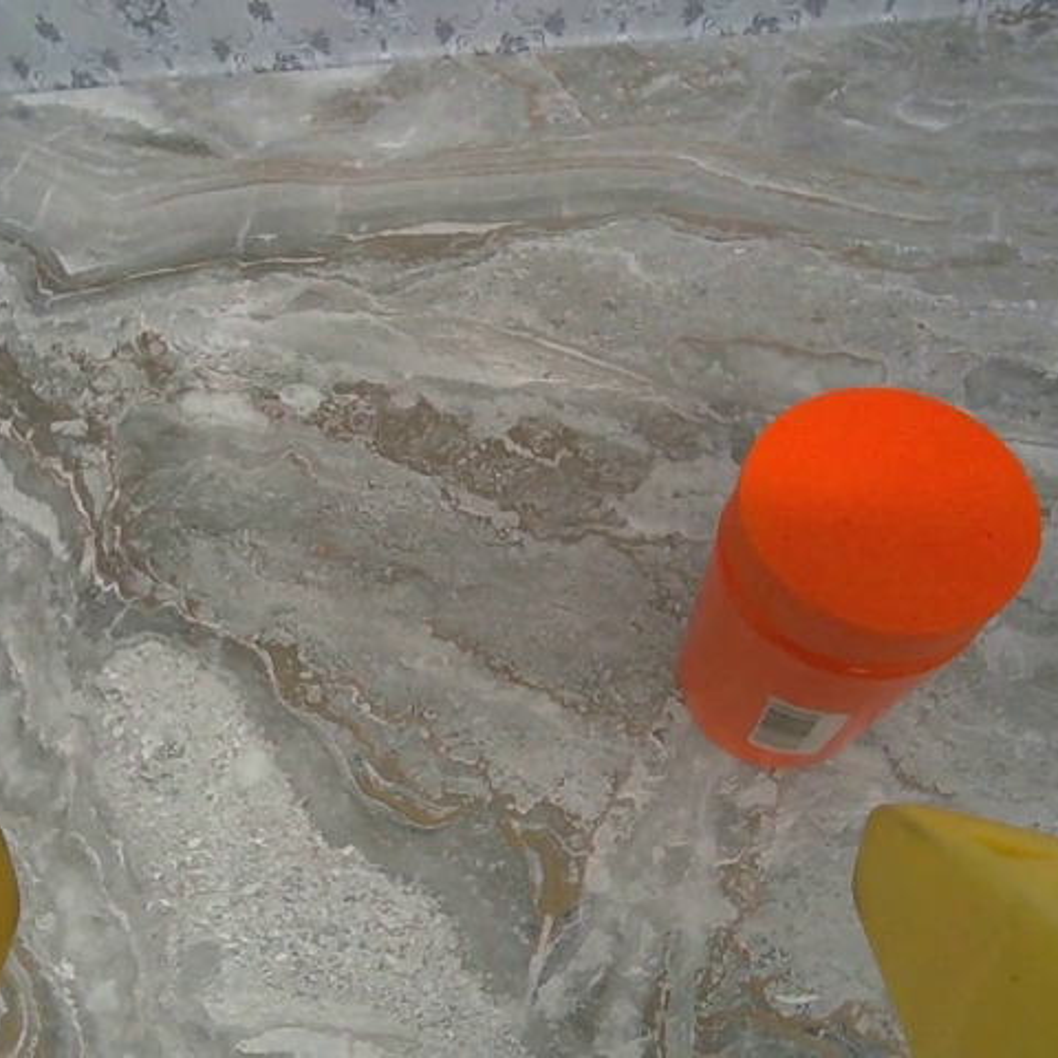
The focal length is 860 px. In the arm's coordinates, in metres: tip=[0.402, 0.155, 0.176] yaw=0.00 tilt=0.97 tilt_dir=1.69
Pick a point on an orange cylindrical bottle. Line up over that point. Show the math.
Orange cylindrical bottle: pixel (854, 585)
Going straight down, the gripper lands at: (538, 951)
Error right in the picture ≈ 0.066 m
Error up in the picture ≈ 0.048 m
Picture right, in the arm's axes = (cos(yaw), sin(yaw)) = (cos(0.00), sin(0.00)) = (1.000, 0.000)
Picture up, in the arm's axes = (-sin(yaw), cos(yaw)) = (0.000, 1.000)
Move = error right · picture right + error up · picture up = 0.066 · (1.000, 0.000) + 0.048 · (0.000, 1.000) = (0.066, 0.048) m
New position = tip + move = (0.402, 0.155) + (0.066, 0.048) = (0.468, 0.203) m
Length of the move = √(0.066² + 0.048²) = 0.082 m
Lined up before the move (within 0.02 m)? 0.082 ≥ 0.02, so no
